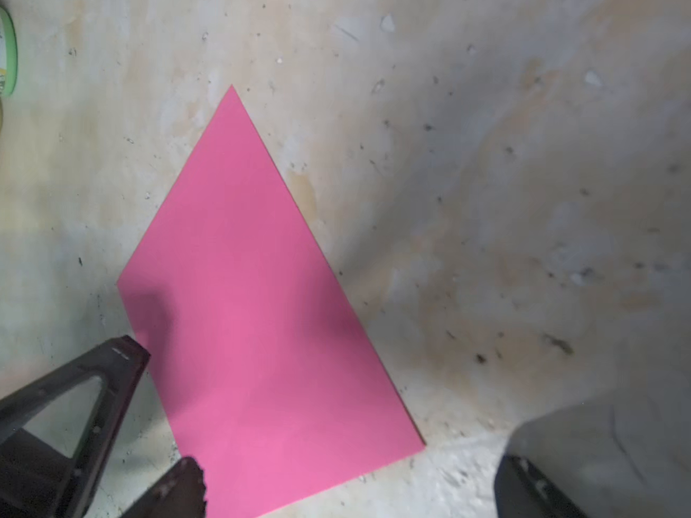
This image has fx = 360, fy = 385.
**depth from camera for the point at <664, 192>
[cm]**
7.4 centimeters.

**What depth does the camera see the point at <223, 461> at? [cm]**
17.0 centimeters.

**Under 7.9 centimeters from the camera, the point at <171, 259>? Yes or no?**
No.

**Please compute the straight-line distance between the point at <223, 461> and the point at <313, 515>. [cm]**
5.7 centimeters.

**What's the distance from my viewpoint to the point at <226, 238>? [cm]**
15.4 centimeters.

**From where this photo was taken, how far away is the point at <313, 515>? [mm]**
138 millimeters.

